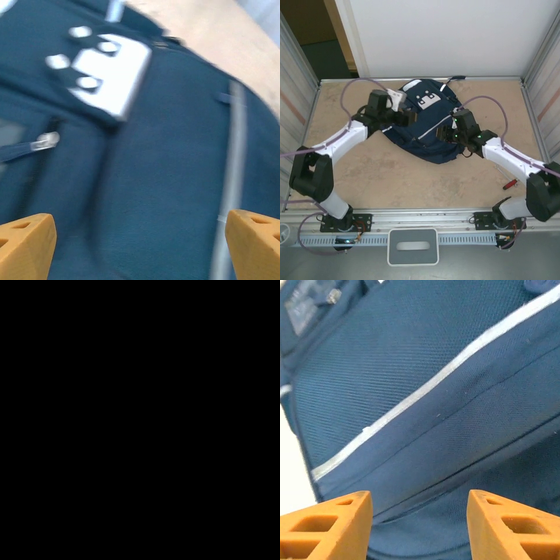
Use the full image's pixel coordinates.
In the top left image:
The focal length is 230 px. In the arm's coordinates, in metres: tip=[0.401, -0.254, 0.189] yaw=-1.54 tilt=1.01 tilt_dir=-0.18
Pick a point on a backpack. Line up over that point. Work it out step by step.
Backpack: pixel (156, 175)
Going straight down, the gripper lands at: (106, 243)
Gap right in the image ≈ 0.037 m
Gap up in the image ≈ 0.052 m
Image right, in the arm's axes = (cos(yaw), sin(yaw)) = (cos(-1.54), sin(-1.54)) = (0.031, -1.000)
Image up, in the arm's axes = (-sin(yaw), cos(yaw)) = (1.000, 0.031)
Move = gap right * image right + gap up * image up = 0.037 * (0.031, -1.000) + 0.052 * (1.000, 0.031) = (0.053, -0.035) m
Goal = tip + move = (0.401, -0.254) + (0.053, -0.035) = (0.454, -0.289) m
Length of the move = sqrt(0.053^2 + (-0.035)^2) = 0.064 m
Already lined up (within 0.02 m)? 0.064 >= 0.02, so no
